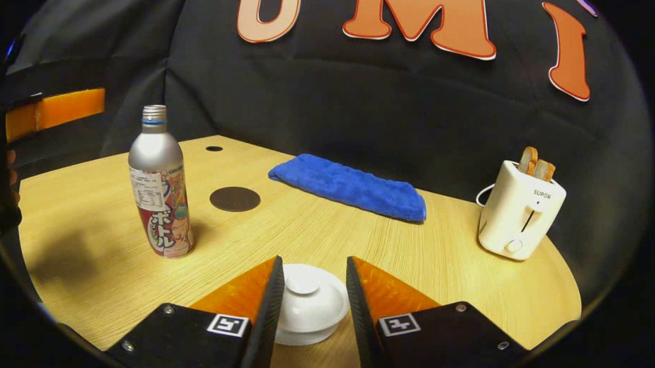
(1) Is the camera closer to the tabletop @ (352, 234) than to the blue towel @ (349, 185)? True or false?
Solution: true
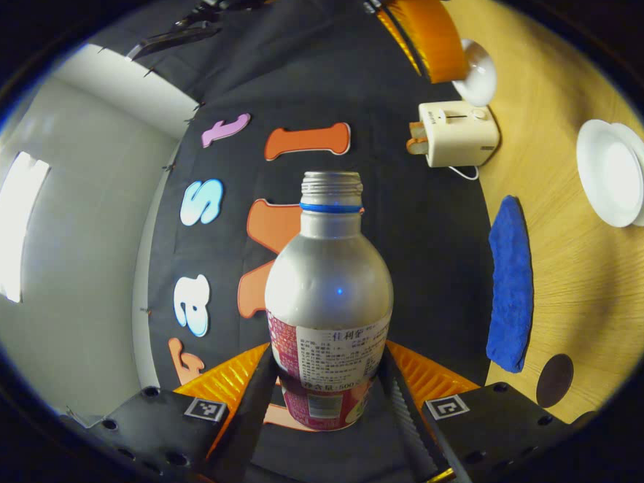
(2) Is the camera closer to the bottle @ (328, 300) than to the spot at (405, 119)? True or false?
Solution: true
